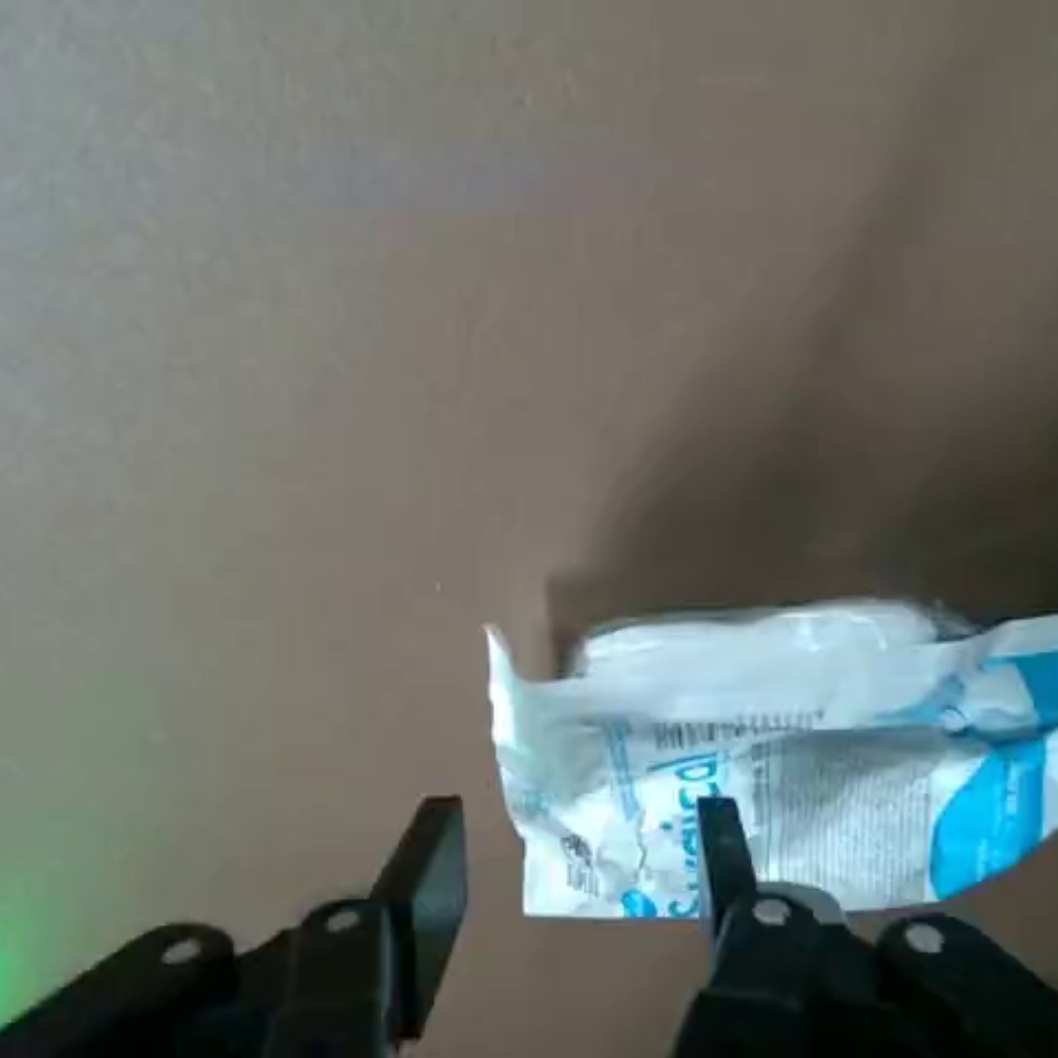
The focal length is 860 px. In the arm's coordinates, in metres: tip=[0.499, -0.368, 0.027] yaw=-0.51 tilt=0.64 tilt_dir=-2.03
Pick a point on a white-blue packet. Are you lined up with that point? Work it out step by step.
White-blue packet: at (805, 759)
Where the gripper would land if it went straight down: (584, 790)
Gap right in the image ≈ 0.041 m
Gap up in the image ≈ 0.008 m
Image right, in the arm's axes = (cos(yaw), sin(yaw)) = (cos(-0.51), sin(-0.51)) = (0.873, -0.488)
Image up, in the arm's axes = (-sin(yaw), cos(yaw)) = (0.488, 0.873)
Move = gap right × image right + gap up × image up = 0.041 × (0.873, -0.488) + 0.008 × (0.488, 0.873) = (0.040, -0.013) m
New position = tip + move = (0.499, -0.368) + (0.040, -0.013) = (0.539, -0.381) m
Length of the move = √(0.040² + (-0.013)²) = 0.042 m
Lined up (within 0.02 m)? 0.042 ≥ 0.02, so no
